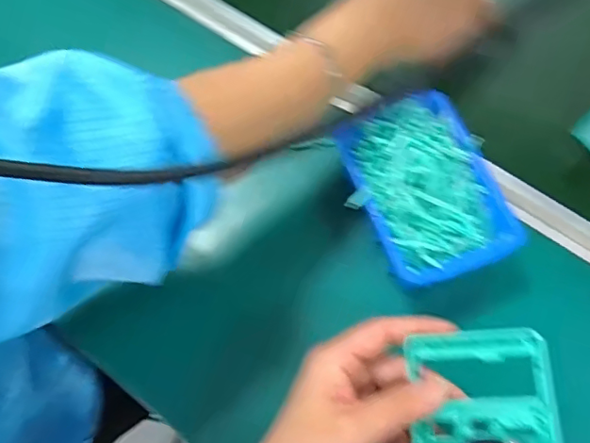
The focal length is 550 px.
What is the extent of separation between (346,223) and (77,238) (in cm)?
22.5

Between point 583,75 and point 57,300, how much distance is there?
1.673 feet

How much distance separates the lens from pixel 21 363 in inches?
18.01

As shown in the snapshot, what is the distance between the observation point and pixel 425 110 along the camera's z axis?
0.437 metres

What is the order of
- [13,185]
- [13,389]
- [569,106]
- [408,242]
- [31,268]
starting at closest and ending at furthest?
[13,185], [31,268], [408,242], [13,389], [569,106]

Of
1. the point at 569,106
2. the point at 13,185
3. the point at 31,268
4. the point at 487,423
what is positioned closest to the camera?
the point at 13,185

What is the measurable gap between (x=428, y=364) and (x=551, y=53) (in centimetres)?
37.5

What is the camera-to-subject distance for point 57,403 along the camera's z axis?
20.34 inches

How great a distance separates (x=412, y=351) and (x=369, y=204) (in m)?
0.120

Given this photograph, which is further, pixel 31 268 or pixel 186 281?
pixel 186 281

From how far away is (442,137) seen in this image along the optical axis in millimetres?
424

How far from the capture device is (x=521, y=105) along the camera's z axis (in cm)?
55.0

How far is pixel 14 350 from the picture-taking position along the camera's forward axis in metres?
0.446

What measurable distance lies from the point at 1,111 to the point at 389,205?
258 mm

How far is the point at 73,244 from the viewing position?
0.276m

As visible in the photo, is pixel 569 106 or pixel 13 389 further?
pixel 569 106

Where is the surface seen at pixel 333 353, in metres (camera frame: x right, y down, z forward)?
(0.023, 0.080, 0.332)

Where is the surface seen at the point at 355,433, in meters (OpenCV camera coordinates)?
(0.033, 0.116, 0.301)

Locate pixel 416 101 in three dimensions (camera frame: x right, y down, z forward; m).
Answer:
(0.098, -0.097, 0.442)

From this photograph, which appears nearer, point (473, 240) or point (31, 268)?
point (31, 268)

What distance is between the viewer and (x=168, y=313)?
0.456 meters

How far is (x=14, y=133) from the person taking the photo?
0.251m

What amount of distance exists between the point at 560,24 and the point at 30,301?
537mm
